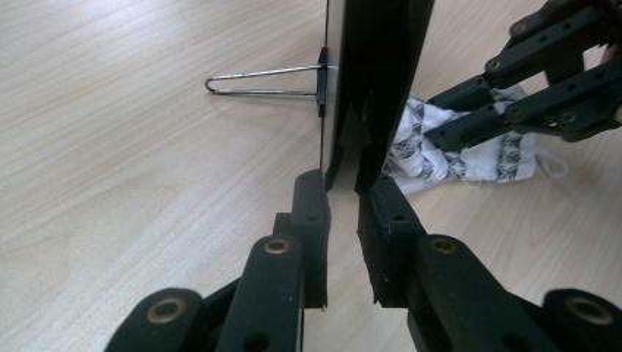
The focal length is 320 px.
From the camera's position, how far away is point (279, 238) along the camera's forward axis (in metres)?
0.073

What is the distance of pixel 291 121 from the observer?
0.668 ft

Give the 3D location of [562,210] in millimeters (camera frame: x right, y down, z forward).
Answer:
(173, 24, 217)

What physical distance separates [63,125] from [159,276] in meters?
0.101

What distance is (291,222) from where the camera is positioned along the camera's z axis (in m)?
0.078

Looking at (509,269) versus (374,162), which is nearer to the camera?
(374,162)

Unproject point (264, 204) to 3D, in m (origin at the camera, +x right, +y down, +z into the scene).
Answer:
(-0.026, 0.016, 0.177)

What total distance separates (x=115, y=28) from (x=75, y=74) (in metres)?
0.042

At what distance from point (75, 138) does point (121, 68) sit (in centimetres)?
5.3

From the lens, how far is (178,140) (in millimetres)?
183

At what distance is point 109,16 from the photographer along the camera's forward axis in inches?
8.22

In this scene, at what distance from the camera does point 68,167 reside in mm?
164

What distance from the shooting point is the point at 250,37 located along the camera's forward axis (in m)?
0.226

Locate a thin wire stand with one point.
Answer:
(257,81)

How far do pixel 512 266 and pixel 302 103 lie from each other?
0.165 metres

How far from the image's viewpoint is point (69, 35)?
0.196 metres

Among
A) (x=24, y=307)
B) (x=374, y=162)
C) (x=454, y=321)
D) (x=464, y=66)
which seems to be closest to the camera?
(x=454, y=321)

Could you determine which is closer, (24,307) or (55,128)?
(24,307)
